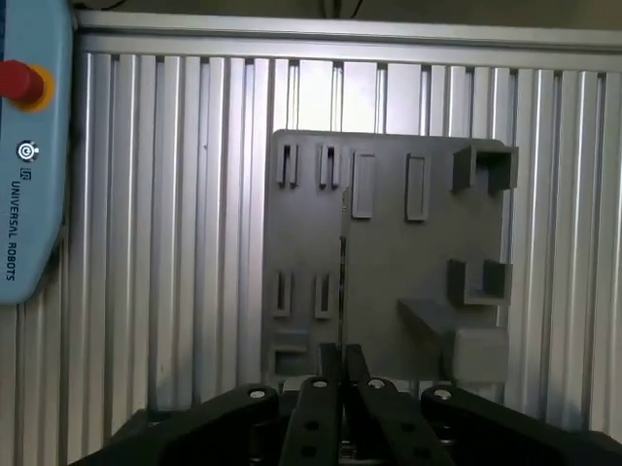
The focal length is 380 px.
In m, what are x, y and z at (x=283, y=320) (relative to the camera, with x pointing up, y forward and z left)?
(-0.073, 0.336, 0.024)

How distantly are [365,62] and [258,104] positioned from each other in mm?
104

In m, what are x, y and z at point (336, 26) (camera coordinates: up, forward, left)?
(0.188, 0.338, -0.024)

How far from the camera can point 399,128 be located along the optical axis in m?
0.341

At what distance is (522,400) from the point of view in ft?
1.140

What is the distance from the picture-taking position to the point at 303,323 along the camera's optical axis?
1.110 ft

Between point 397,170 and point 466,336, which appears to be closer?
point 466,336

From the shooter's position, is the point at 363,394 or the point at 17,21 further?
the point at 17,21

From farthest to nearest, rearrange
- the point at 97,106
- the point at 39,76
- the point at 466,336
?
1. the point at 97,106
2. the point at 39,76
3. the point at 466,336

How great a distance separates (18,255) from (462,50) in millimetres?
416

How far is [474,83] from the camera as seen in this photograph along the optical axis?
13.52 inches

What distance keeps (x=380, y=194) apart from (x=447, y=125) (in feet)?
0.293

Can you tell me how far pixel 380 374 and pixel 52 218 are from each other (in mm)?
304

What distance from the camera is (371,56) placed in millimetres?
341

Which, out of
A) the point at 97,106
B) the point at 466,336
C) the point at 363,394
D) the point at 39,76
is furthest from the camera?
the point at 97,106

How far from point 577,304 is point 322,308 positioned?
0.236 meters

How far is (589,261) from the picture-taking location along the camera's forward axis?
13.66 inches

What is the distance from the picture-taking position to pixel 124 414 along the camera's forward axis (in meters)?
0.341

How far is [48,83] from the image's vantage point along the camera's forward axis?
0.298 metres

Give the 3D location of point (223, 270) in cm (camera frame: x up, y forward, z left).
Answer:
(-3.0, 34.3, 7.8)

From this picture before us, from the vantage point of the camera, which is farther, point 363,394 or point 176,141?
point 176,141

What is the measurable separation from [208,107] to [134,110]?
6.6 cm

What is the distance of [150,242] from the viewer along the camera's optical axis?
0.340 meters
